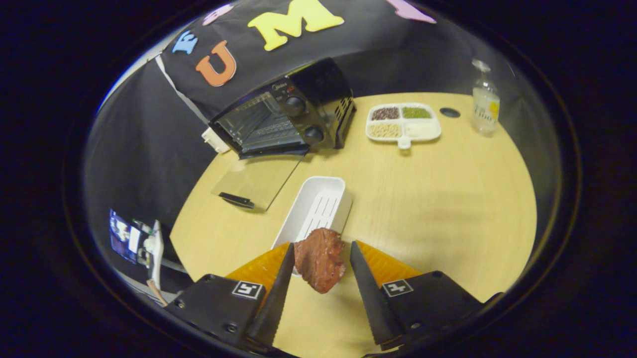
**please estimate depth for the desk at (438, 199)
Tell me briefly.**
Depth: 7.3 in.

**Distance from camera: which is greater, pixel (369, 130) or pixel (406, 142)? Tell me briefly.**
Pixel (369, 130), I'd say.

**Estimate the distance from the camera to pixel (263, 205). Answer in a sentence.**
It's roughly 12.7 in from the lens.

